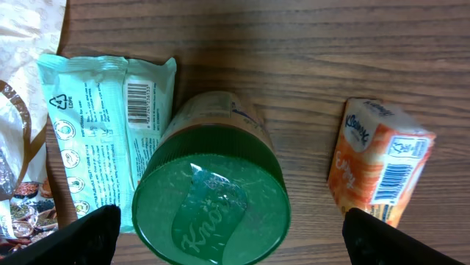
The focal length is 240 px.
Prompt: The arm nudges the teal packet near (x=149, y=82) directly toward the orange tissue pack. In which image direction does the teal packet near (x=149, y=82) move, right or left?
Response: Right

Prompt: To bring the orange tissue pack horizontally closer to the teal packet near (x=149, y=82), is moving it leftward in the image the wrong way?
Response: No

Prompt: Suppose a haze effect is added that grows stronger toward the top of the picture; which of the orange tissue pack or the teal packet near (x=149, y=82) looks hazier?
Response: The teal packet

